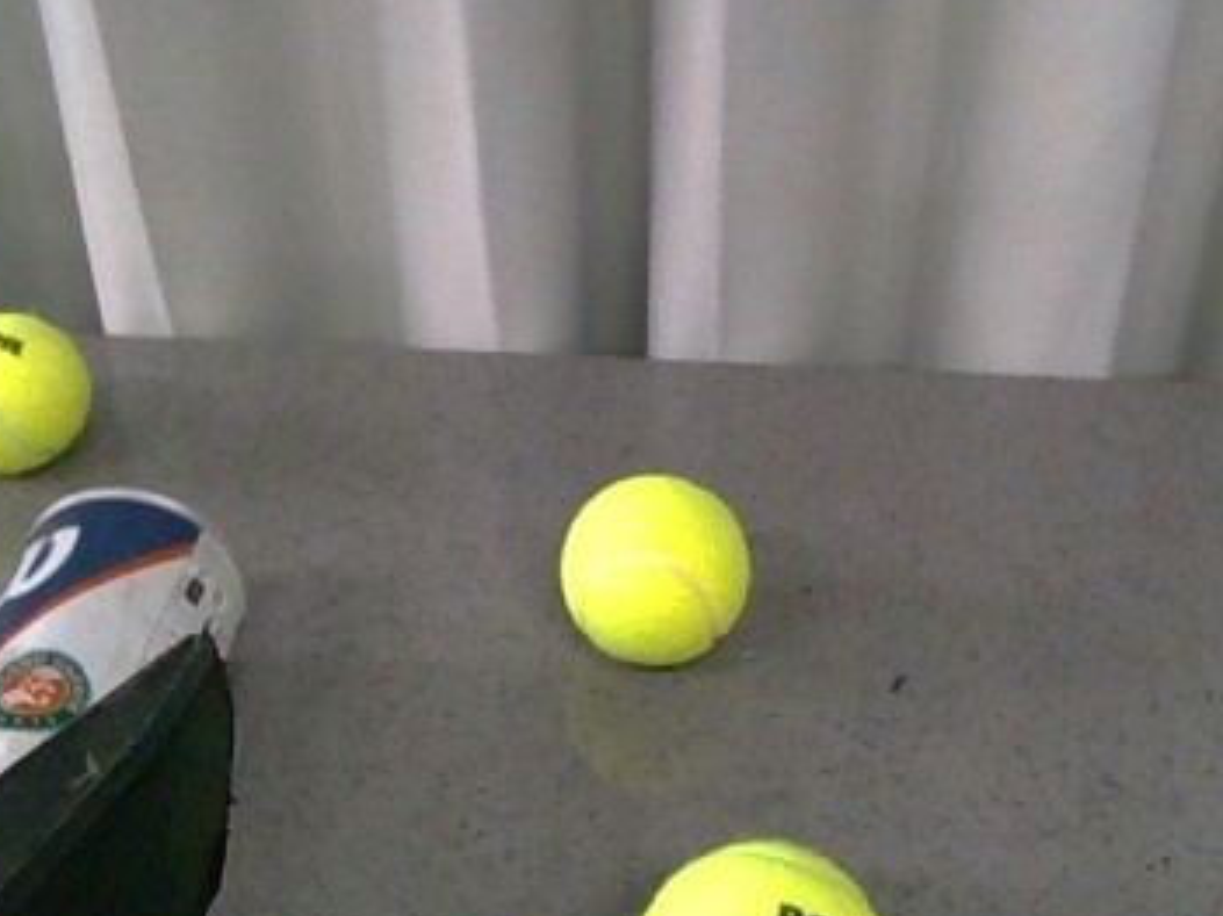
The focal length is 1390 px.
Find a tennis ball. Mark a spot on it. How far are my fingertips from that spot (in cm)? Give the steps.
Where the fingertips would meet: pixel (783, 684), depth ≈ 10.0 cm
Tennis ball: pixel (653, 548), depth ≈ 48.1 cm
Ahead = object depth − fingertip depth = 48.1 − 10.0 = 38.1 cm
Right of the fingertips ≈ -1.5 cm
Down from the fingertips ≈ 3.8 cm
Total distance = √(ahead² + right² + down²) = √(38.1² + (-1.5)² + 3.8²) = 38.3 cm
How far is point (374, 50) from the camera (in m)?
0.652
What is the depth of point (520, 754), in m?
0.470
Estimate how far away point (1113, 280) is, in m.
0.684
